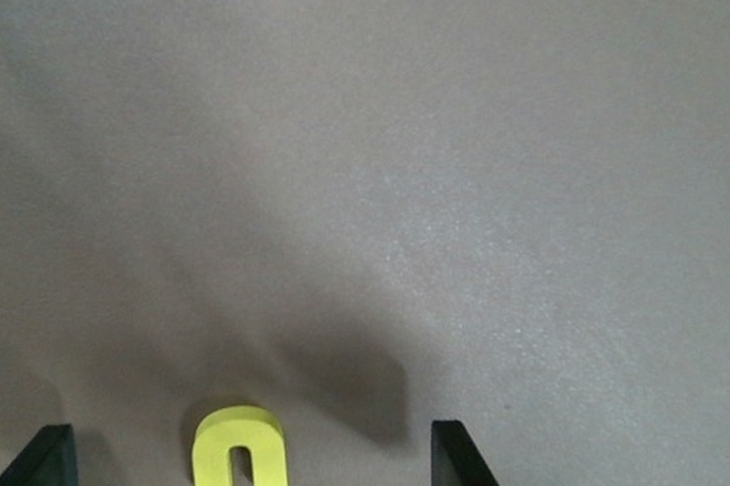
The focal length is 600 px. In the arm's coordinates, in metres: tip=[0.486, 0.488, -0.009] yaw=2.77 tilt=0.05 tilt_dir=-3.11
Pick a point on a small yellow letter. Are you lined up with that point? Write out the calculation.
Small yellow letter: at (238, 432)
Spot straight below the gripper: (254, 430)
Offset right in the picture ≈ -0.004 m
Offset up in the picture ≈ 0.007 m
Picture right, in the arm's axes = (cos(yaw), sin(yaw)) = (cos(2.77), sin(2.77)) = (-0.932, 0.363)
Picture up, in the arm's axes = (-sin(yaw), cos(yaw)) = (-0.363, -0.932)
Move = offset right × picture right + offset up × picture up = -0.004 × (-0.932, 0.363) + 0.007 × (-0.363, -0.932) = (0.001, -0.008) m
New position = tip + move = (0.486, 0.488) + (0.001, -0.008) = (0.487, 0.480) m
Length of the move = √(0.001² + (-0.008)²) = 0.008 m
Lined up (within 0.02 m)? 0.008 < 0.02, so yes
